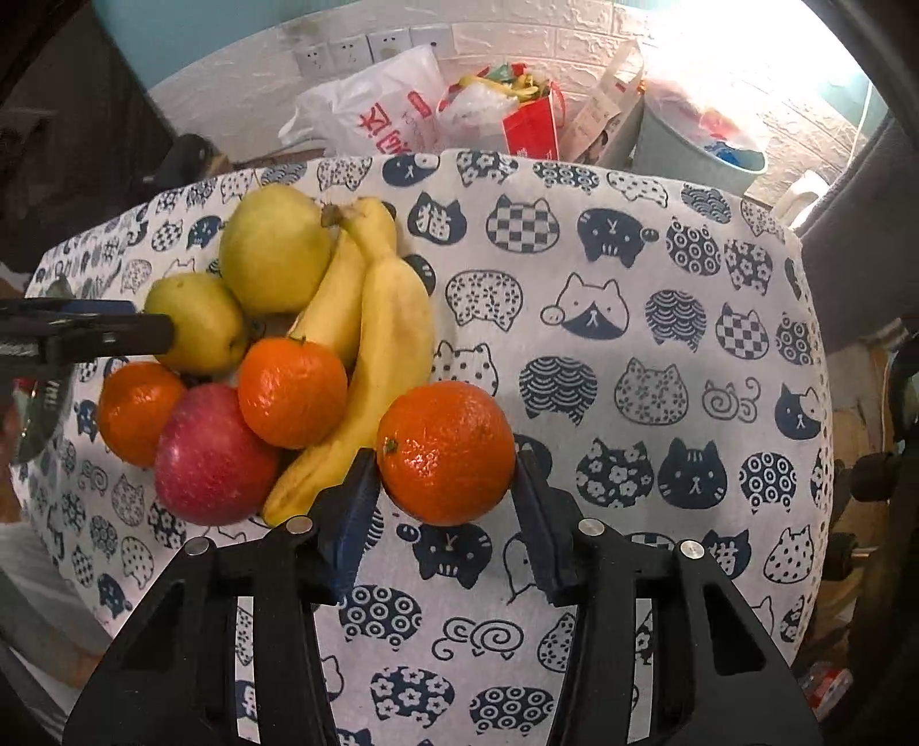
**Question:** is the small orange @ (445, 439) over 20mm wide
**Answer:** Yes.

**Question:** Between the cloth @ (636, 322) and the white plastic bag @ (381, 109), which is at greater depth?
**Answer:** The white plastic bag.

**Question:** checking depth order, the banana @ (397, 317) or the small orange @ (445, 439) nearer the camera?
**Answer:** The small orange.

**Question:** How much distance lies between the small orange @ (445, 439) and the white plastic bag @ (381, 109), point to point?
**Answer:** 63.5cm.

